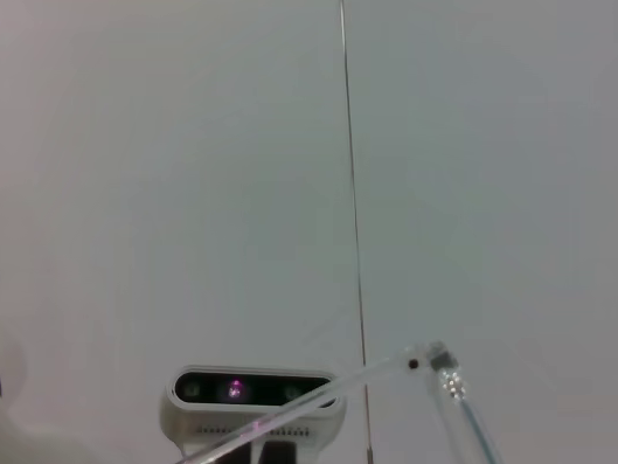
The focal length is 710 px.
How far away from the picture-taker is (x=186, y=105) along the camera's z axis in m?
0.713

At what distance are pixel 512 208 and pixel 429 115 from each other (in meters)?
0.127

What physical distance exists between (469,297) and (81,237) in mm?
385

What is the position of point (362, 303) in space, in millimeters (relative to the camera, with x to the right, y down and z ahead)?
(53, 71, 699)

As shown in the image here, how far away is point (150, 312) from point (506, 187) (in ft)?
1.232

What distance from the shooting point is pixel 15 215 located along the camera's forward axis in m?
0.702

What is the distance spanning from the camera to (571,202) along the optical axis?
714 mm

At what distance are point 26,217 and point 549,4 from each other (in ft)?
1.864

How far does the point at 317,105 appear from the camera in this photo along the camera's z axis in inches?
28.12

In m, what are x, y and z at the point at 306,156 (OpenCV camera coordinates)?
(-0.002, -0.076, 0.710)

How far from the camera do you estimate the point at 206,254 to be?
2.299 ft

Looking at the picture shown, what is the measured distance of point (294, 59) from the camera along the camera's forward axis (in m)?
0.717

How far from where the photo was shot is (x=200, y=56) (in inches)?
28.22

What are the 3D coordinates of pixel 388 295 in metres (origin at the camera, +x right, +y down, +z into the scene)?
(0.079, 0.063, 0.700)

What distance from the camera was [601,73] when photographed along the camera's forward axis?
2.384ft

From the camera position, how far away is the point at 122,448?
0.679 meters

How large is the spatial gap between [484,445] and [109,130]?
1.576 ft

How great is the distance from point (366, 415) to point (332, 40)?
0.377m
